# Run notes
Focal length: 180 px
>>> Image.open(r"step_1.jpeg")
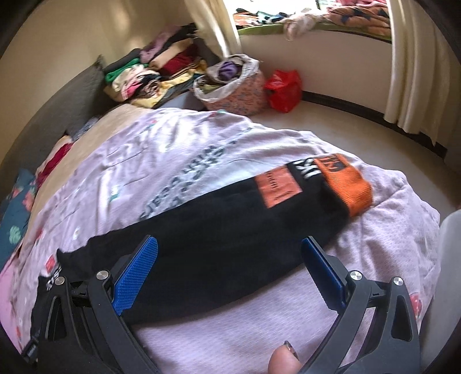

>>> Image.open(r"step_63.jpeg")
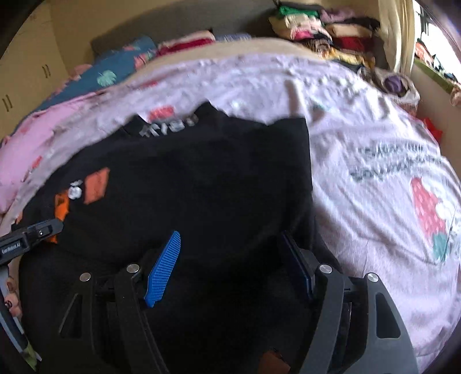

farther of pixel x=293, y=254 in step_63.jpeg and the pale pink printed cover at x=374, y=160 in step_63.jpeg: the pale pink printed cover at x=374, y=160 in step_63.jpeg
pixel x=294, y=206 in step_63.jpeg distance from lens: 12.8cm
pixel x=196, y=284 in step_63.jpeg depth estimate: 11.2cm
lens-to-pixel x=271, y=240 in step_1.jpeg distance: 16.0cm
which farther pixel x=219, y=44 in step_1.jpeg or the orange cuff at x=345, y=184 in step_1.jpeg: pixel x=219, y=44 in step_1.jpeg
